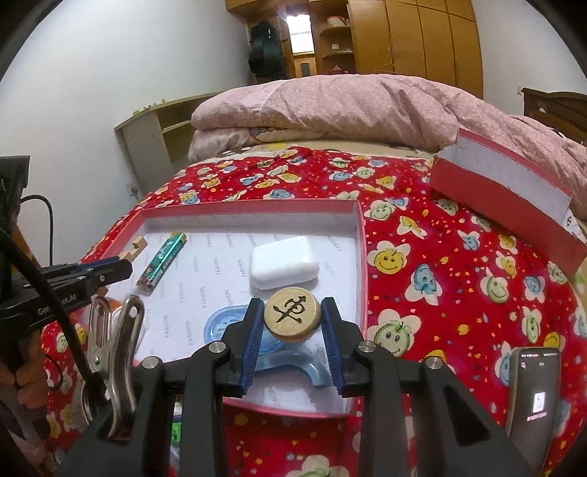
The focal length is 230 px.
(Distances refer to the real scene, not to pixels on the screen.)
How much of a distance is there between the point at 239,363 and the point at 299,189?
27.7 cm

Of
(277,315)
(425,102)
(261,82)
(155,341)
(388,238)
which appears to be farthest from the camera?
(261,82)

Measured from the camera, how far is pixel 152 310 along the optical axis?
17.8 centimetres

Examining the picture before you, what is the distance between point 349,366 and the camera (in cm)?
7.2

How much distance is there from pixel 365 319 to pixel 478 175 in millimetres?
241

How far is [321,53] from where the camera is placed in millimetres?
2178

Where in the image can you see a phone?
(534, 400)

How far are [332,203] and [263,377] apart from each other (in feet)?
0.512

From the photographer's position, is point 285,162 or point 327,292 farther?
point 285,162

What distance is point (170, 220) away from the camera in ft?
0.844

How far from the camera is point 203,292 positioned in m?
0.187

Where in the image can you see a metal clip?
[114,352]

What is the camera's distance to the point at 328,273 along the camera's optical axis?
18.4 centimetres

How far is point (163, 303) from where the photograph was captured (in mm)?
182

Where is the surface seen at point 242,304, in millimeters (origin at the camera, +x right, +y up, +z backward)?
(-41, -46, -171)

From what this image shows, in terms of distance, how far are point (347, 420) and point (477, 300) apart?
13.7 cm

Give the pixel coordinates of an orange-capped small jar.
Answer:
(117,312)

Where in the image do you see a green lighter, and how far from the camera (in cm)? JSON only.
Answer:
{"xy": [163, 262], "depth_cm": 20.9}

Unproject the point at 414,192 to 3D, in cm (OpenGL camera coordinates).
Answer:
(17.3, 7.9, -28.6)

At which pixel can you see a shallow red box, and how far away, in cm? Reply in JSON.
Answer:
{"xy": [361, 235], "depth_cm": 17.5}

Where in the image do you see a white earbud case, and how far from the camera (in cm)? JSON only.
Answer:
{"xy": [283, 262], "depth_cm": 17.2}

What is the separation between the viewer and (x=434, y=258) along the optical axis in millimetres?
181

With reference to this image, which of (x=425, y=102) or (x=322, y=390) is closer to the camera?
(x=322, y=390)
